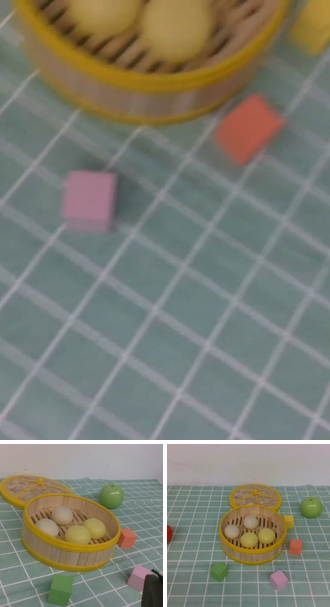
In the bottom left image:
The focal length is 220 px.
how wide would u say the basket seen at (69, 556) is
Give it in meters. about 0.199 metres
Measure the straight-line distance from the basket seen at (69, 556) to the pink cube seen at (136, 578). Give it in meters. about 0.136 metres
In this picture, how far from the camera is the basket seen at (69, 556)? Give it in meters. about 0.426 metres
